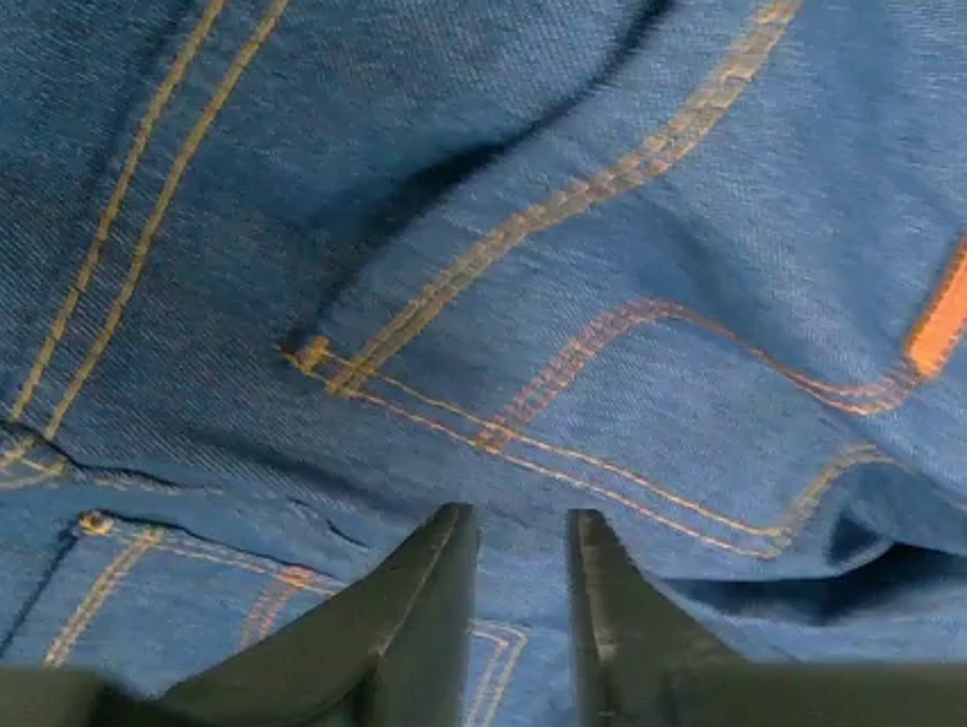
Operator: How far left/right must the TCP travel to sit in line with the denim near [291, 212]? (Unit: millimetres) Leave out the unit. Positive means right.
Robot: -37
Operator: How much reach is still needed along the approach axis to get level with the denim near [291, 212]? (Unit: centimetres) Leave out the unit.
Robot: 3.7
